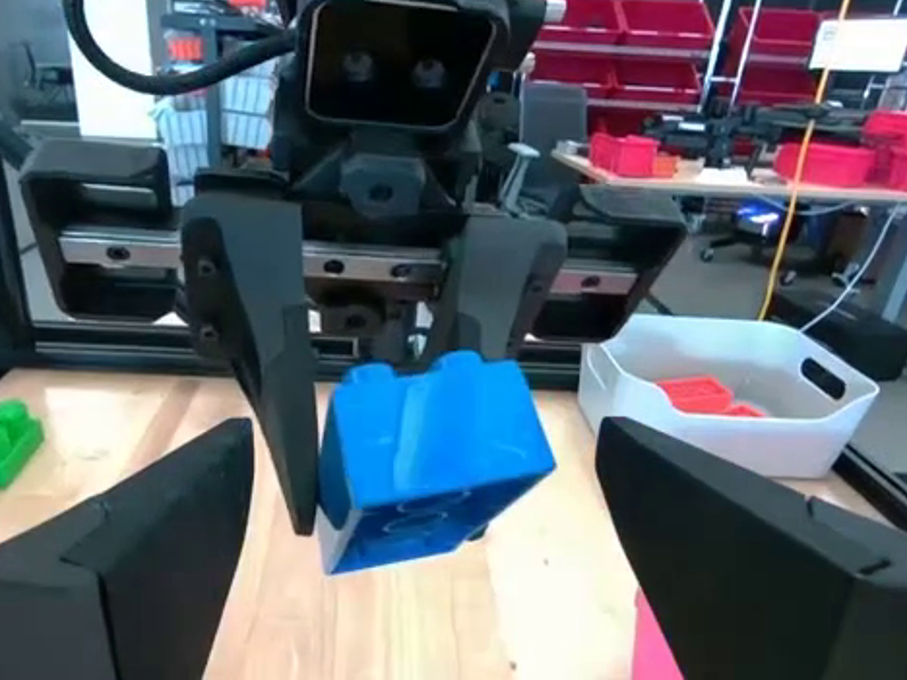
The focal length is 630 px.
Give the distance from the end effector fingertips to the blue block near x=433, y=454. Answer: 1.5 centimetres away.
